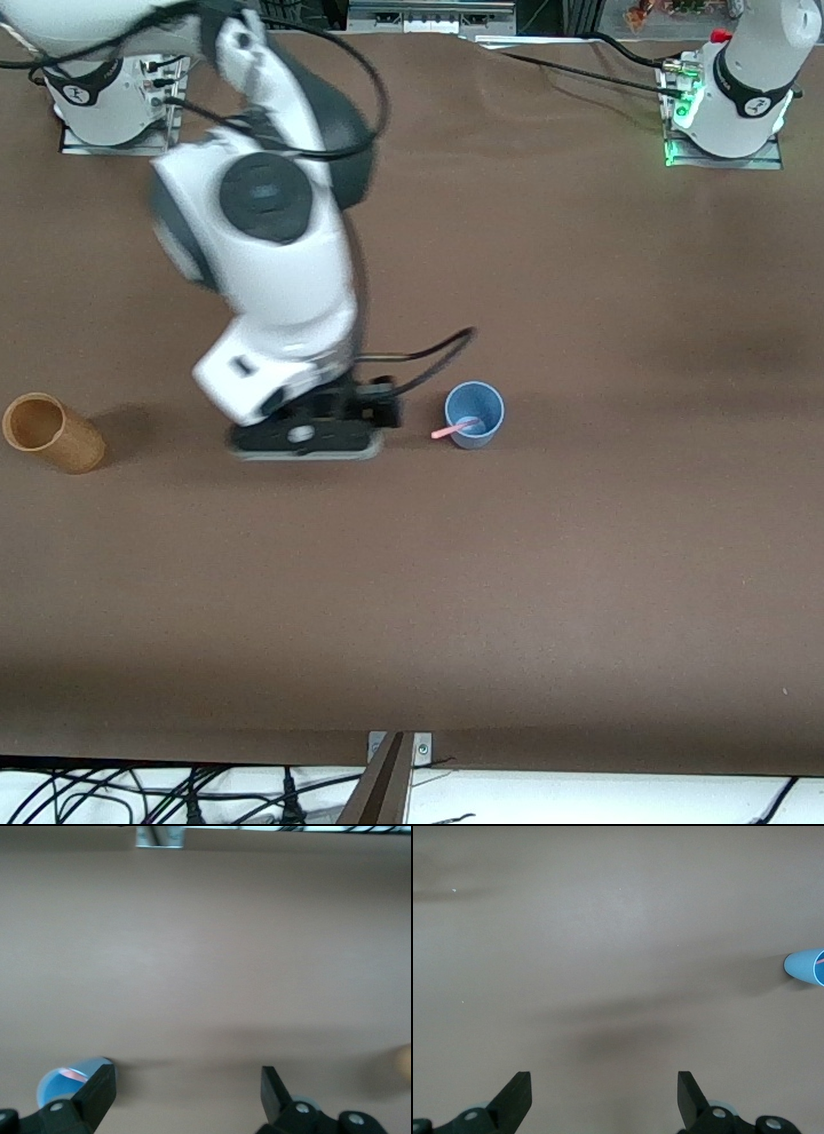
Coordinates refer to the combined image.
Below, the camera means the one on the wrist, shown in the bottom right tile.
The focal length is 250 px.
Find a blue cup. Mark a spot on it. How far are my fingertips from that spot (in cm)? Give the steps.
Where the fingertips would meet: pixel (604, 1076), depth ≈ 16.4 cm
Blue cup: pixel (805, 966), depth ≈ 50.3 cm
Forward = object depth - fingertip depth = 50.3 - 16.4 = 33.9 cm
Right of the fingertips ≈ 38.7 cm
Down from the fingertips ≈ -9.6 cm
Total distance = √(forward² + right² + down²) = √(33.9² + 38.7² + (-9.6)²) = 52.3 cm
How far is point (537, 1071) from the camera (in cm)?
60.9
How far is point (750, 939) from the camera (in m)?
0.562
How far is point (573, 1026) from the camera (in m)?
0.592
